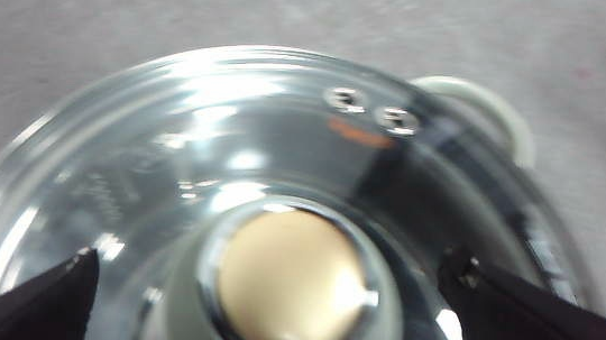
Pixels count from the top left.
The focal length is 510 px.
### If I'm looking through this camera, how far away is the knob located at (293, 284) in cm? Round it. Answer in JSON.
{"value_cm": 13}

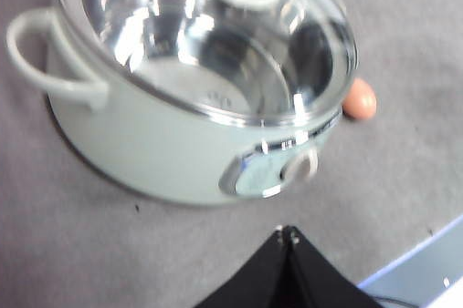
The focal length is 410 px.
### If I'm looking through this camera, how far away is the pot located at (161, 129) in cm? Round it. Answer in JSON.
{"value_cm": 27}

